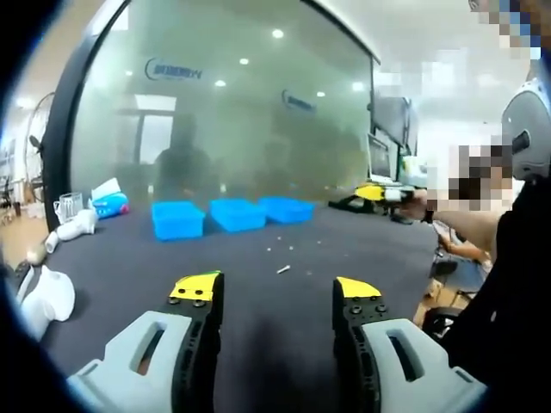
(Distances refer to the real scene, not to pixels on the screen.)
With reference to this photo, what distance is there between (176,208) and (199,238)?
160 millimetres

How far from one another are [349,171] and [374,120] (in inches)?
23.01

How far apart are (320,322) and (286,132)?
82.6 centimetres

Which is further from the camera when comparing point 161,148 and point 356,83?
point 356,83

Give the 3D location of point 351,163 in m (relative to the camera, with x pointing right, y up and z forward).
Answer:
(0.515, 0.265, 1.242)

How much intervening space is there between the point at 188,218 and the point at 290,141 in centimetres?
66.4

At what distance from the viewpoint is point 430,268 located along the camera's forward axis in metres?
0.272

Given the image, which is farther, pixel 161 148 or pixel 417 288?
pixel 161 148

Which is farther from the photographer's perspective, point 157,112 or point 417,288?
point 157,112

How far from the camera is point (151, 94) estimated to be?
452 mm

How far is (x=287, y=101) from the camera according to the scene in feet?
2.664

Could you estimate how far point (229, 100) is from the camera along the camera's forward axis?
25.45 inches

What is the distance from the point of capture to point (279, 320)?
0.561 ft

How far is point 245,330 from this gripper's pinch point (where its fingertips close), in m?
0.094

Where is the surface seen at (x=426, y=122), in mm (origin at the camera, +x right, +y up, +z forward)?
(1895, 1010, 1643)

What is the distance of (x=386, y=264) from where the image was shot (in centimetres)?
30.6

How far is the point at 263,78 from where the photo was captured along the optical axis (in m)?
0.710

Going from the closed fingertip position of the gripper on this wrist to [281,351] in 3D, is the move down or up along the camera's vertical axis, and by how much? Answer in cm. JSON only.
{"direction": "down", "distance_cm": 9.1}

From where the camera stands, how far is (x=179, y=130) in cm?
55.8

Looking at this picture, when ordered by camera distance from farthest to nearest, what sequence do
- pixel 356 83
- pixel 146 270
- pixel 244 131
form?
pixel 356 83 > pixel 244 131 > pixel 146 270

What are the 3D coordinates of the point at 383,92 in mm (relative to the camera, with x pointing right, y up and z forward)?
(548, 576, 736)

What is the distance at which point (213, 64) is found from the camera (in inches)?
22.04

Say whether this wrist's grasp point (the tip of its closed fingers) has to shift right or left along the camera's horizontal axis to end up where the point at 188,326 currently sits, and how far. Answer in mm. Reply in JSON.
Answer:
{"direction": "left", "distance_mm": 34}

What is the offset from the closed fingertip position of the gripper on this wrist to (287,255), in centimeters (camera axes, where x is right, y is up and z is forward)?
(1.4, -5.6, 21.2)

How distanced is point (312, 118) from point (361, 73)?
839mm

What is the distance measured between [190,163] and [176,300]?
25.37 inches

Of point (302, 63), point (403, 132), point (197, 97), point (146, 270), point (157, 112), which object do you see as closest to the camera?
point (146, 270)
